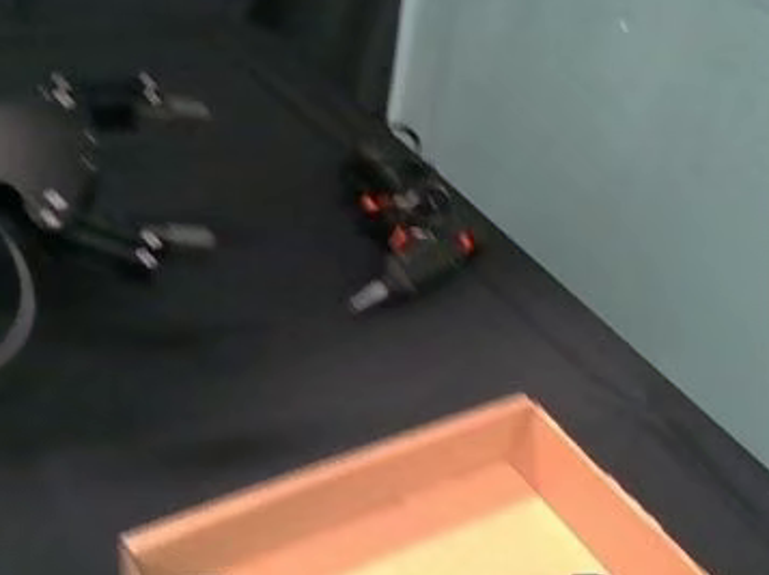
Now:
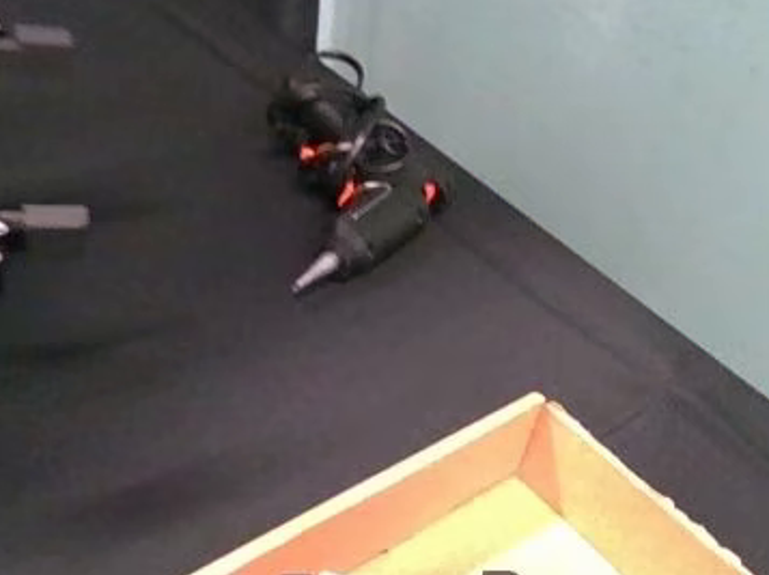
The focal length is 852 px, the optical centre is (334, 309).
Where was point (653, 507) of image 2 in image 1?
[603, 483]
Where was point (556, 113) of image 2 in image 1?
[592, 185]
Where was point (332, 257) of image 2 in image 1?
[382, 286]
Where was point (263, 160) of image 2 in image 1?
[334, 207]
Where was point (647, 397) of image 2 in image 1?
[621, 416]
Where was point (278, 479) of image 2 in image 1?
[328, 444]
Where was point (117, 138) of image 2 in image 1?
[219, 181]
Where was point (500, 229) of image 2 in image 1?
[521, 277]
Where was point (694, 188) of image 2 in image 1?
[706, 259]
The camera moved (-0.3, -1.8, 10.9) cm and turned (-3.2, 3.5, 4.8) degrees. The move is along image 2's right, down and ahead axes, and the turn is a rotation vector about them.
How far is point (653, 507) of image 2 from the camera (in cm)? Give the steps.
Same point in image 1: (603, 483)
Lens distortion: small
With the camera's turn undone = (603, 483) rotated by (3.2, -3.5, -4.8) degrees = (556, 411)
Parallax in x = 556 − 653 = -97 px
Pixels from centre = 556 − 334 = 222 px
Depth = (focal length × move right − pixels from centre × move ahead) / parallax = (852 × (-0.3) − 222 × 10.9) / (-97) = (-255.6 − 2419.8) / (-97) = -2675.4 / (-97) = 27.6 cm
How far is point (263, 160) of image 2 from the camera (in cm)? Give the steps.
Same point in image 1: (334, 207)
Lens distortion: small
With the camera's turn undone = (334, 207) rotated by (3.2, -3.5, -4.8) degrees = (271, 161)
Parallax in x = 271 − 263 = 8 px, too small to triangulate
Depth by eye ≈ 47.4 cm
